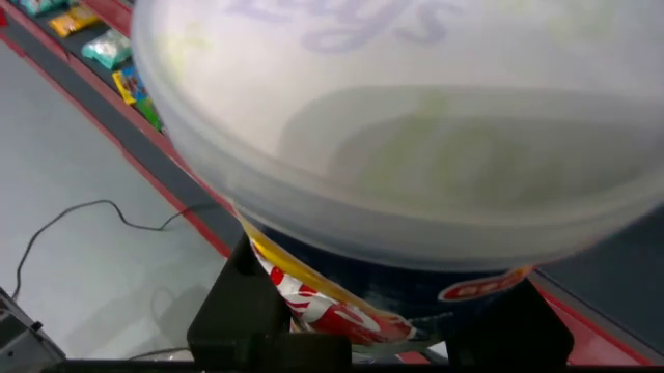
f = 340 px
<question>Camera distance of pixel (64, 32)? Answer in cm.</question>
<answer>106.9 centimetres</answer>
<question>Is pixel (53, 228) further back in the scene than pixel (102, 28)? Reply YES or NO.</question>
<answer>YES</answer>
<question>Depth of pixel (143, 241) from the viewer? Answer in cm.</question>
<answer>123.4 centimetres</answer>
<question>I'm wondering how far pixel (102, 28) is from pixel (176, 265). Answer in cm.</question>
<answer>81.5 centimetres</answer>
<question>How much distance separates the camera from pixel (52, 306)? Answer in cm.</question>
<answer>114.0 centimetres</answer>
